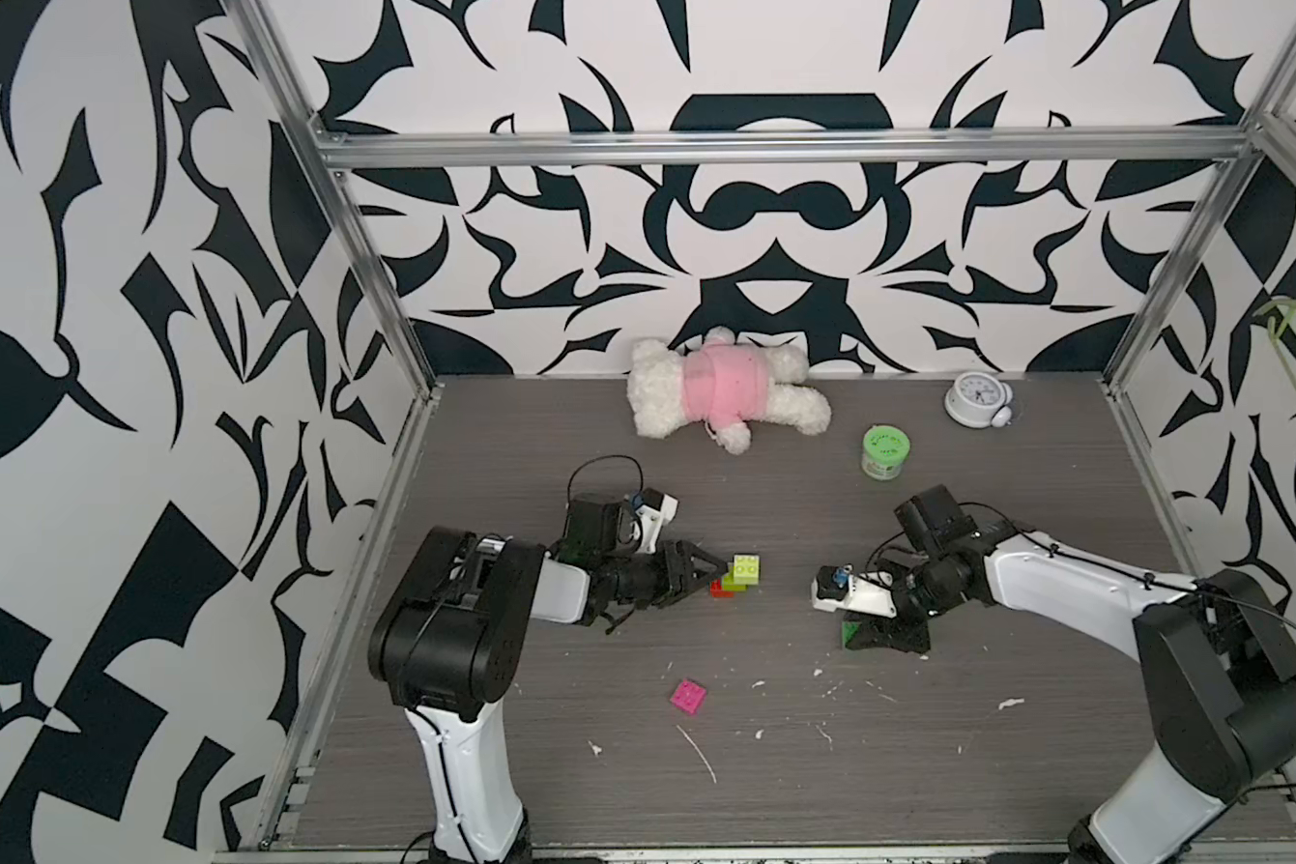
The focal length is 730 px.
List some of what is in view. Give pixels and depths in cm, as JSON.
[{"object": "yellow-green lego brick", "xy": [744, 571], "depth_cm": 93.8}, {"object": "white alarm clock", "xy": [978, 398], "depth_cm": 116.0}, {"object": "white teddy bear pink shirt", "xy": [726, 387], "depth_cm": 109.9}, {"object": "green lidded jar", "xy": [886, 446], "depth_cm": 108.5}, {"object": "pink lego brick", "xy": [687, 696], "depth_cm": 87.1}]
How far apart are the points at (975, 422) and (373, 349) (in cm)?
94.6
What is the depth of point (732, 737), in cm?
86.2
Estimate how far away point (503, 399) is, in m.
1.239
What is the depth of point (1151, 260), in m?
1.104
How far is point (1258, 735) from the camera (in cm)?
47.0
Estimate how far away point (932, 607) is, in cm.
79.1
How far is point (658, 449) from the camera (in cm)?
110.6
